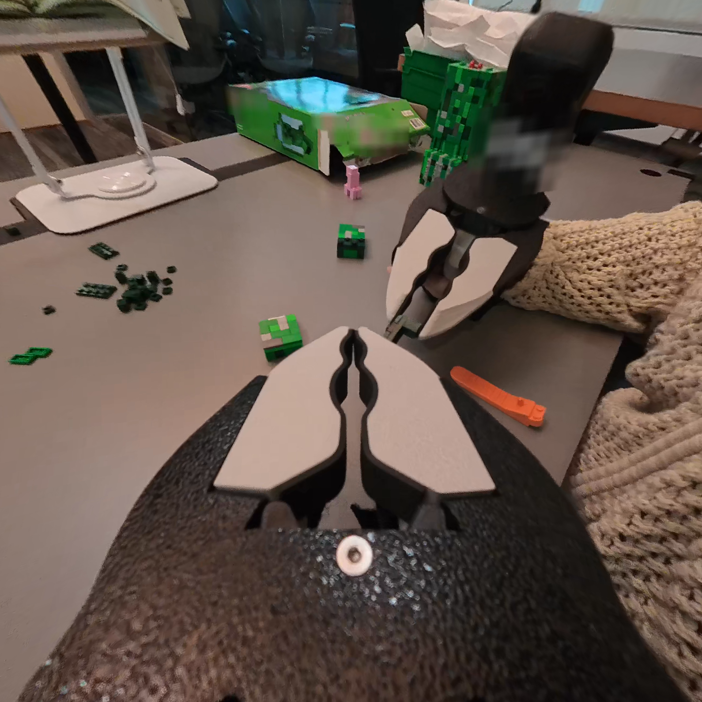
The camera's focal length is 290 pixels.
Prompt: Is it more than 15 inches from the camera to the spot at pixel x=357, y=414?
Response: no

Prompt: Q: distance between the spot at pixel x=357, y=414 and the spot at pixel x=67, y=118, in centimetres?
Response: about 165 centimetres

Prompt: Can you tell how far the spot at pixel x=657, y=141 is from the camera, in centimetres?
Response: about 71 centimetres

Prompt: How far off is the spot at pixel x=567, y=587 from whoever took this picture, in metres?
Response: about 0.05 metres

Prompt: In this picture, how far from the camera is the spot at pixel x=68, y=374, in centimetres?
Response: about 23 centimetres

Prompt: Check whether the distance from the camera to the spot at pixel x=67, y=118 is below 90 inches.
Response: yes

